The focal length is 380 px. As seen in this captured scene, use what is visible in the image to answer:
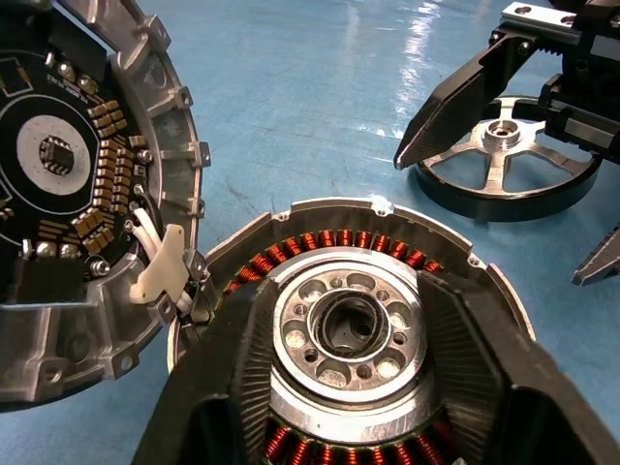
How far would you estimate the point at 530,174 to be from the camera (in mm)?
205

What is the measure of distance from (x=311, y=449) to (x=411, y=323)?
0.040 metres

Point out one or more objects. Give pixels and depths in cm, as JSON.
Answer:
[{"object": "spoked rotor", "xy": [503, 136], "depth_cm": 18.7}]

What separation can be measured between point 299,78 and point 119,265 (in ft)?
0.729

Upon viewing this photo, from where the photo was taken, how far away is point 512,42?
15.4cm

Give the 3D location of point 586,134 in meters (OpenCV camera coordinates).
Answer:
(0.113, -0.042, 0.156)

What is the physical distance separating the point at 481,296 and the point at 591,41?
115 mm

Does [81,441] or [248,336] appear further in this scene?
[81,441]

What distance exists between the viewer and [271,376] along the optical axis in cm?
9.2

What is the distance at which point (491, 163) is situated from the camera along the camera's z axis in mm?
188

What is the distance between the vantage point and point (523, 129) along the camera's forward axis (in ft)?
0.622

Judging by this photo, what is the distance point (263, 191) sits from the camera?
0.186 metres

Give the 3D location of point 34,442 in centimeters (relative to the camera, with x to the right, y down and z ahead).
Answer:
(-7.9, 5.8, 10.8)

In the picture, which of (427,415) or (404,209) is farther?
(404,209)

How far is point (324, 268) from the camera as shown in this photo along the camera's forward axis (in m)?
0.116

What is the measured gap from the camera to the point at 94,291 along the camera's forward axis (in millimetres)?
80

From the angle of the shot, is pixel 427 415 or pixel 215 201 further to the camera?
pixel 215 201
